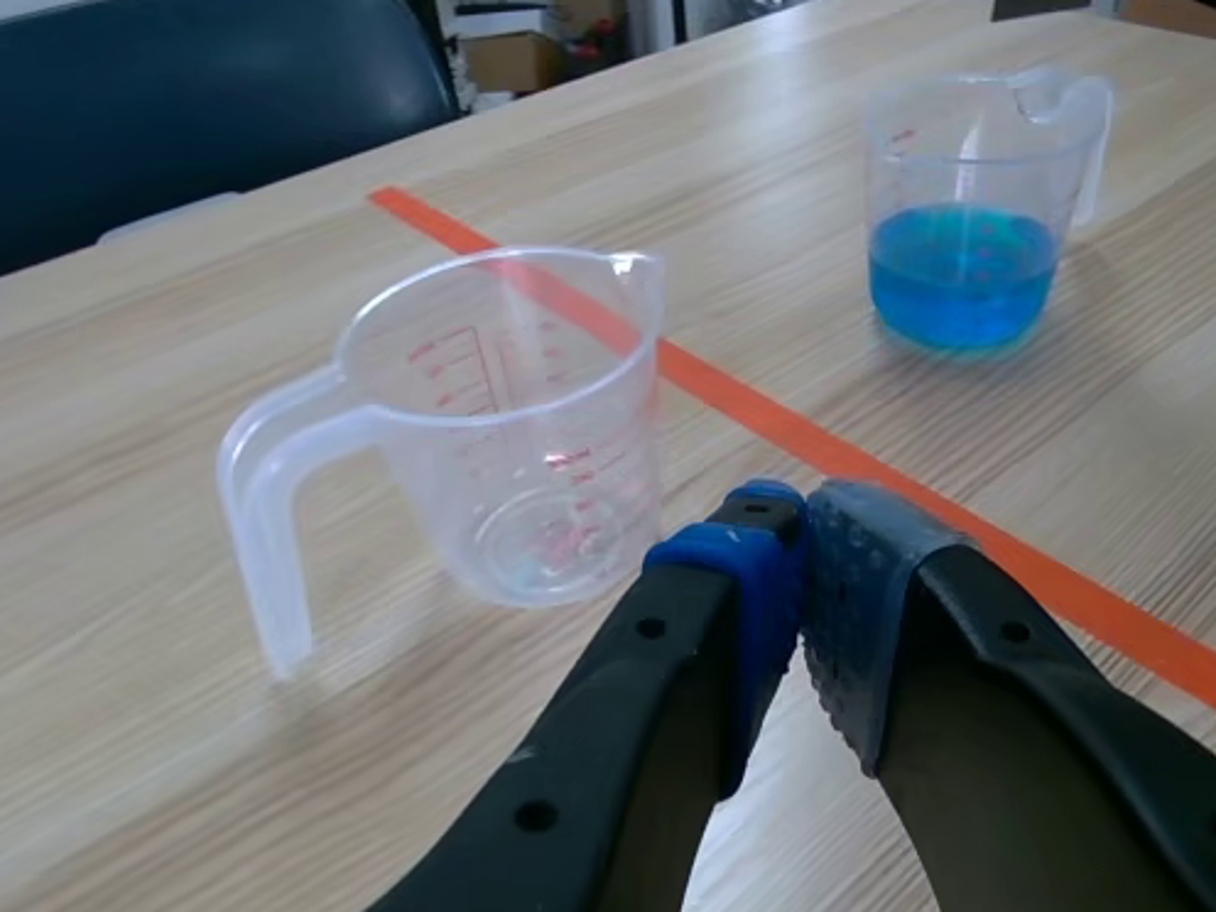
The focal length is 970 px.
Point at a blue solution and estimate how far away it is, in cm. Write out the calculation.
Pixel: (962, 275)
Edge pixels: (871, 277), (1052, 277)
Size in the image = 1052 - 871 = 181 px
Physical size: about 7.2 cm
Depth = focal length * physical size / size in the image = 970 * 7.2 / 181 = 38.6 cm
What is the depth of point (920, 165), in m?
0.352
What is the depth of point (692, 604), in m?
0.093
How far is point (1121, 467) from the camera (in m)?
0.347
